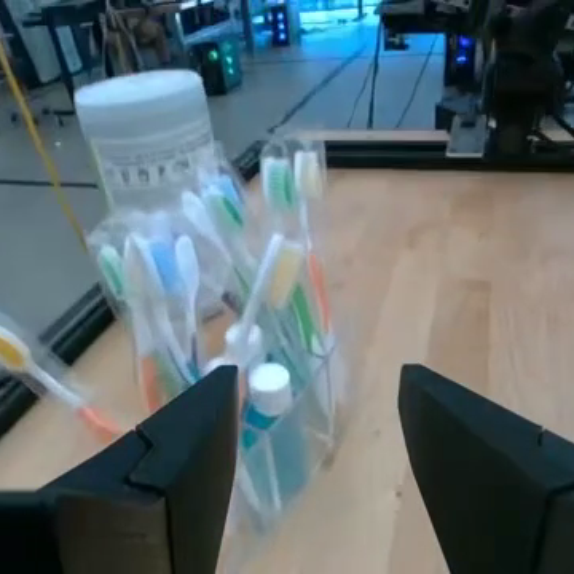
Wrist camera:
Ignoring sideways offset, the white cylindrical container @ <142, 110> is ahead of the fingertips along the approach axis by 31.4 cm.
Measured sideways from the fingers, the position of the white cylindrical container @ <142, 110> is 10.6 cm left.
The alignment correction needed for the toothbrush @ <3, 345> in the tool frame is 13.0 cm left and 4.6 cm down.
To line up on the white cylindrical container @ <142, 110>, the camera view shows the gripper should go up.
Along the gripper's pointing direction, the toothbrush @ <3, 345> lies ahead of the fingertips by 11.3 cm.
